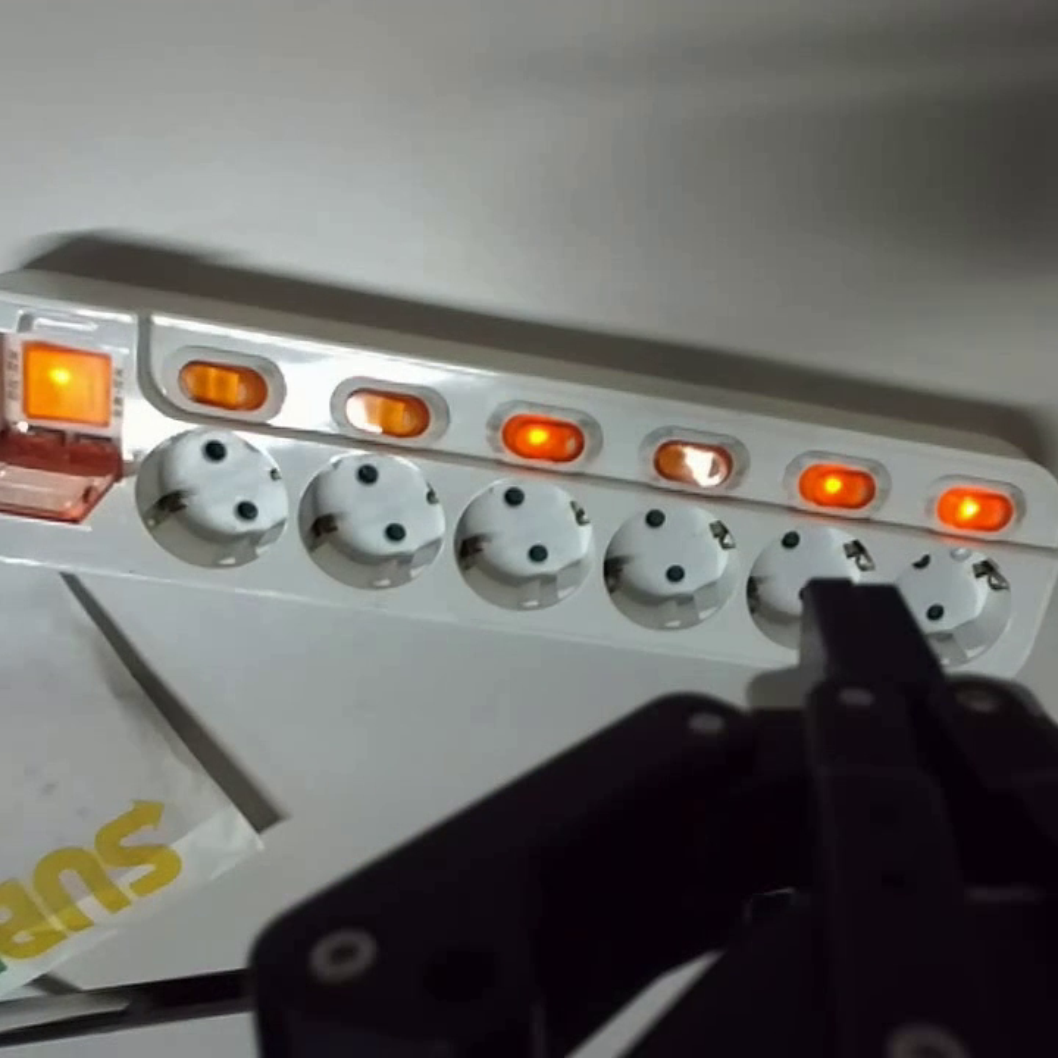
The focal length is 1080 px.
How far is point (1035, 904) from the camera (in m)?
0.096
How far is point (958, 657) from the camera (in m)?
0.331
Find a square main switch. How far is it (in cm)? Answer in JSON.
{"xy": [68, 382], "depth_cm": 28.0}
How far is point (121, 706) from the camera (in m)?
0.339
